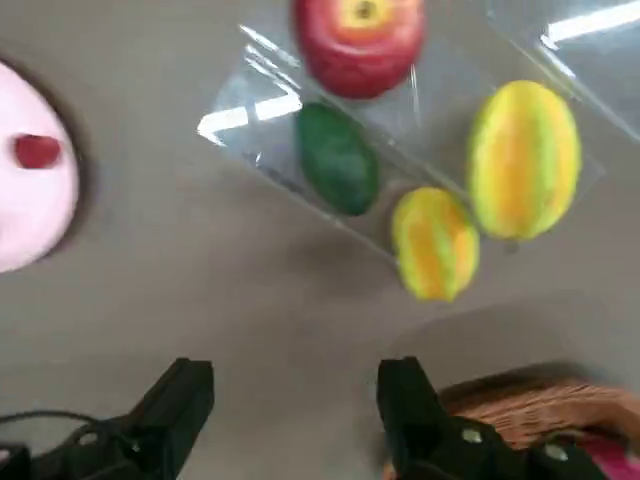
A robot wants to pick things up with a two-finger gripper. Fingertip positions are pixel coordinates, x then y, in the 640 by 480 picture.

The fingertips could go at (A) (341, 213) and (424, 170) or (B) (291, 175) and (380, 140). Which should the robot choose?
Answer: B

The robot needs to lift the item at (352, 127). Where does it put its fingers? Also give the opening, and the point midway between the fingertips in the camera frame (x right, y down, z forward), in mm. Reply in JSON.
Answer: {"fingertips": [[293, 181], [378, 135]], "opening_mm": 79, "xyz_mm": [11, -71, 320]}

